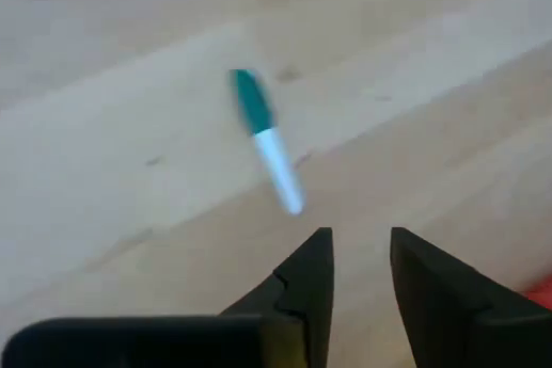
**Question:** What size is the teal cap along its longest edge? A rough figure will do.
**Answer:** Approximately 40 mm.

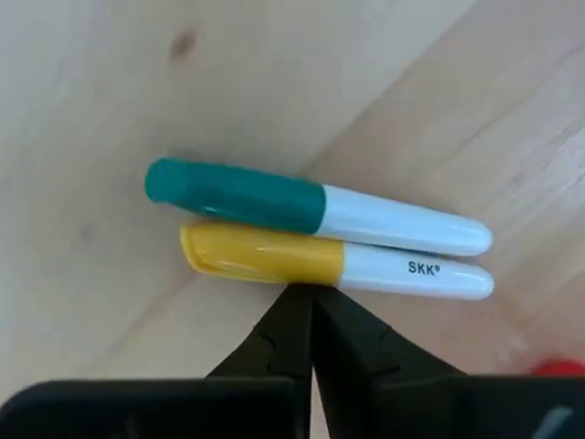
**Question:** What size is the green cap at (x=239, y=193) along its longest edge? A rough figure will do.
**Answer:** Approximately 39 mm.

